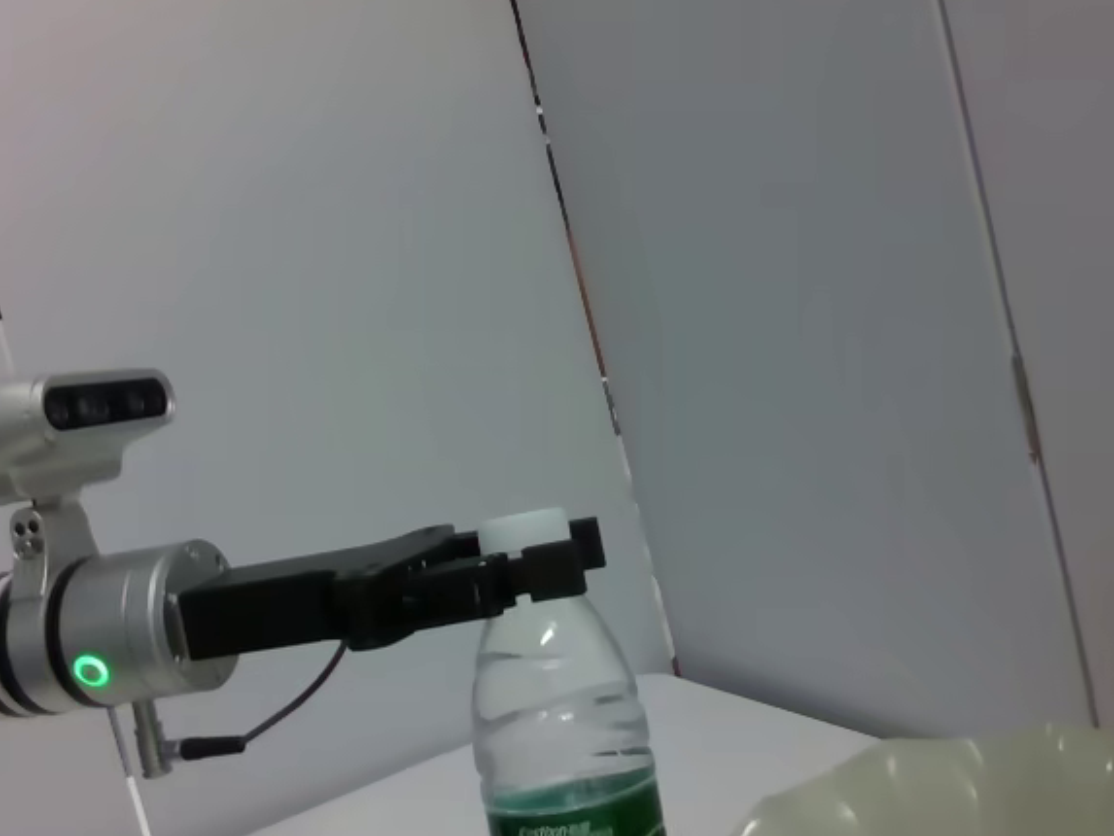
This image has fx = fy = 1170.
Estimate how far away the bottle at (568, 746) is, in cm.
39.4
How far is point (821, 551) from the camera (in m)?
0.720
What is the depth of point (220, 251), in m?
0.801
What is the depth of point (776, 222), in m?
0.676
